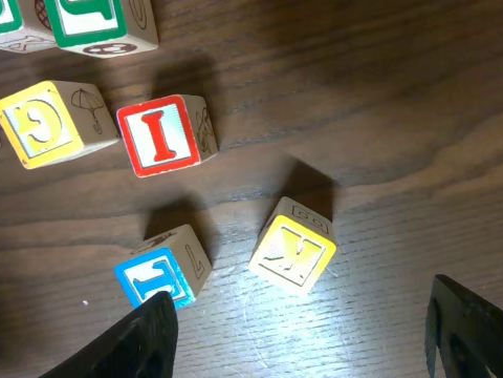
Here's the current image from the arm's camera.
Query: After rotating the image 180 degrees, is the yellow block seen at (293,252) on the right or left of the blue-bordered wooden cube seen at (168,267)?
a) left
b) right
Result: a
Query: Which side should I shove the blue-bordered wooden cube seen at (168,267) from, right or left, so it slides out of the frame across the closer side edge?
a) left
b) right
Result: b
